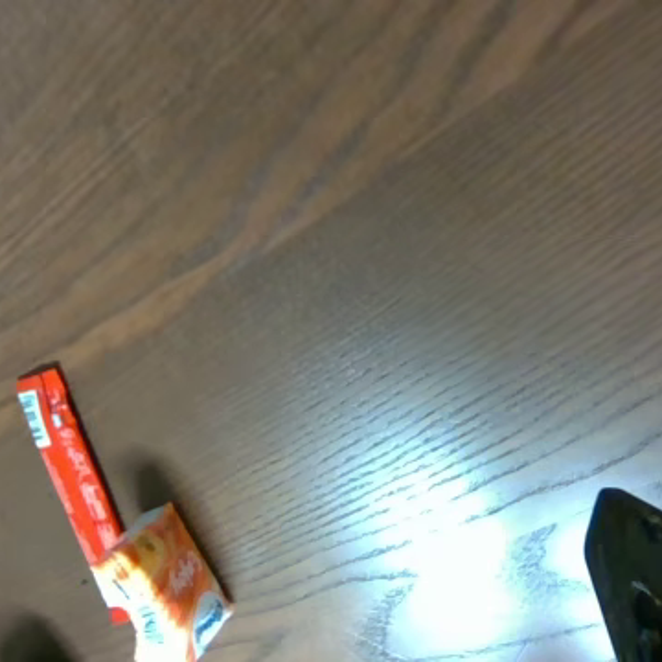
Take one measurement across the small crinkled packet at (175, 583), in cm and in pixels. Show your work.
Real size: about 5.0 cm
Edge pixels: (126, 612), (207, 565)
Size in the image = sqrt((207 - 126)^2 + (612 - 565)^2) = 94 px
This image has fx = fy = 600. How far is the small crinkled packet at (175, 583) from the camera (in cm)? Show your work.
Depth = focal length * real size / size in the image = 600 * 5.0 / 94 = 31.9 cm
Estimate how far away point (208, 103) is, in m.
0.279
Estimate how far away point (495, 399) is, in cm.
27.3
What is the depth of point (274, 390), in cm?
30.3
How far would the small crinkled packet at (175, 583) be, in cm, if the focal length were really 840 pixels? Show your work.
Depth = focal length * real size / size in the image = 840 * 5.0 / 94 = 44.7 cm
